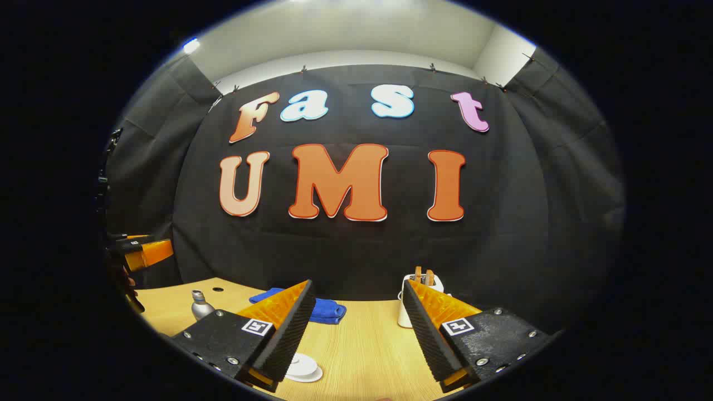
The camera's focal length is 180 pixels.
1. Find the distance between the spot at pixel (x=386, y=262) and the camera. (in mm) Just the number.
599
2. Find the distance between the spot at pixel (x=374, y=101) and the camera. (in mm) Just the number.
643
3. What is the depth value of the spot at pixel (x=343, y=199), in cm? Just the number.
62
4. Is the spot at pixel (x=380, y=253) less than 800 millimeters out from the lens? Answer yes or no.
yes
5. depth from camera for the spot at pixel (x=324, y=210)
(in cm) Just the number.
62
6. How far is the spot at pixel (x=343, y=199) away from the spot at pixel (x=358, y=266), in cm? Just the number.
28
